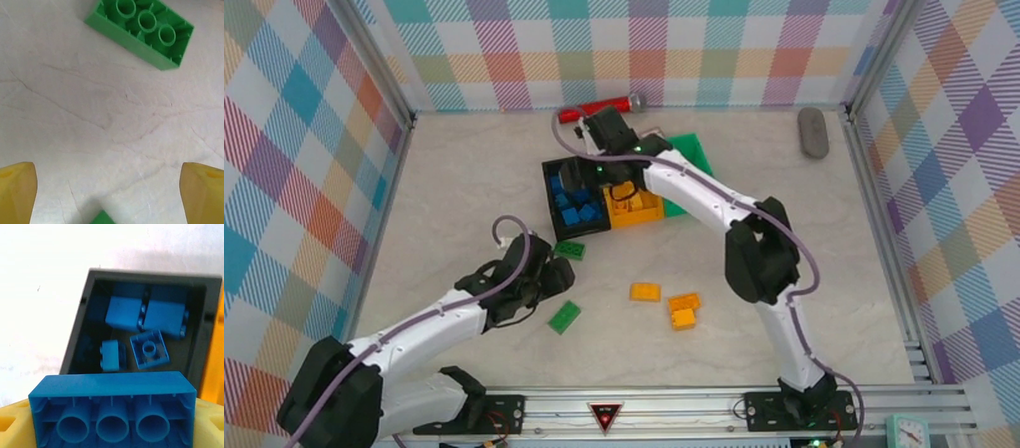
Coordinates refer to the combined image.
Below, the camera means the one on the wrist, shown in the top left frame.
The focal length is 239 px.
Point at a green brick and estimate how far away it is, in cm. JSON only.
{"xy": [140, 30], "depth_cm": 14.3}
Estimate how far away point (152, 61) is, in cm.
15.7
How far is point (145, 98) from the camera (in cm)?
16.5
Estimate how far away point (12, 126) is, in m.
0.131
